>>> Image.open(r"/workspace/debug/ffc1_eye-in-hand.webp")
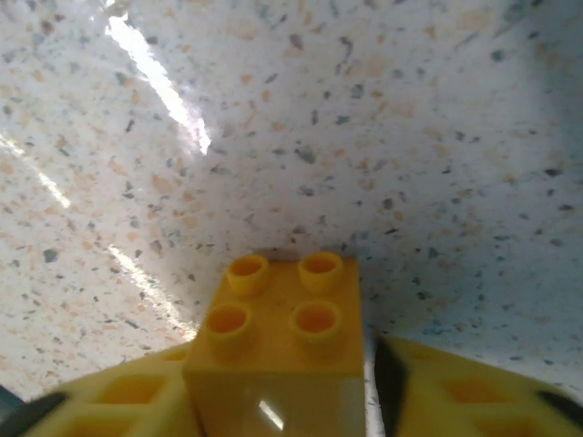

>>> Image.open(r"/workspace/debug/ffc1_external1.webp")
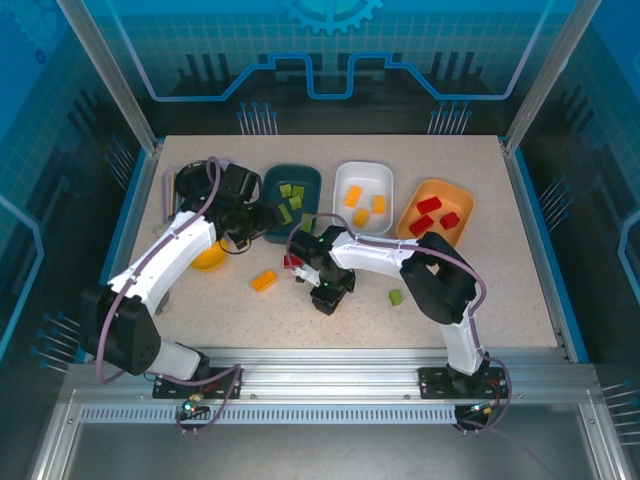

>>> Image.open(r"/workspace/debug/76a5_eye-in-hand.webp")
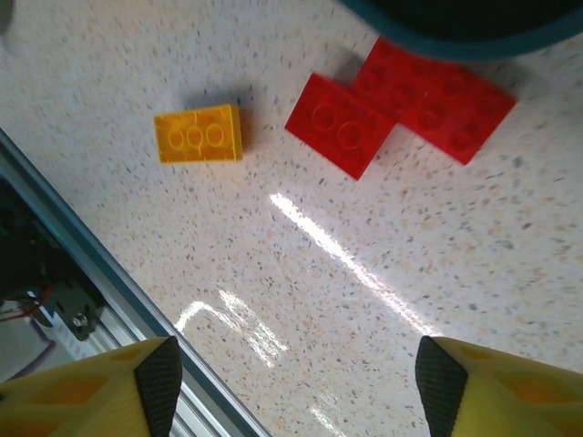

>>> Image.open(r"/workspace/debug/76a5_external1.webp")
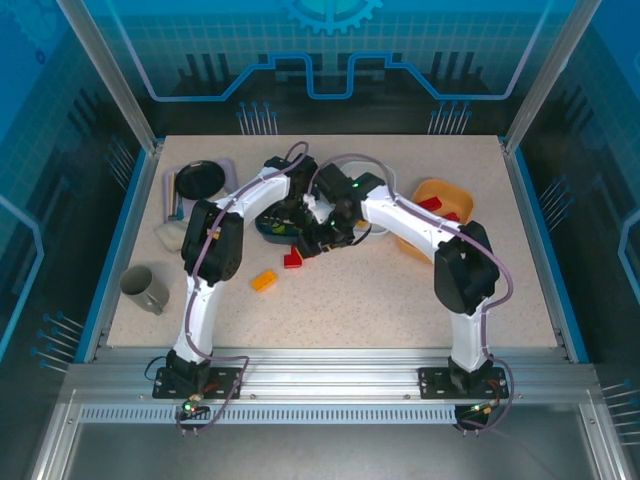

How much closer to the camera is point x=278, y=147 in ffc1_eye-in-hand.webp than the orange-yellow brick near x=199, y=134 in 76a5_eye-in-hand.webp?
0.144 m
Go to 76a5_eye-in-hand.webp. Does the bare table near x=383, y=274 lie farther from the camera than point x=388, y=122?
yes
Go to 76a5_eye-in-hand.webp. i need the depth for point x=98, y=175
~0.308 m
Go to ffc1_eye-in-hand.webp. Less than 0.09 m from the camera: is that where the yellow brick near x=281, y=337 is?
yes
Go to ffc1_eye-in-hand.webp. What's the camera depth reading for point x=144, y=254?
~0.089 m
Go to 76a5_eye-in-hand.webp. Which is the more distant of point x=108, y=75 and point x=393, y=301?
point x=108, y=75
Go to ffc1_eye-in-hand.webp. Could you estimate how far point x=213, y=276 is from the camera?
~0.091 m
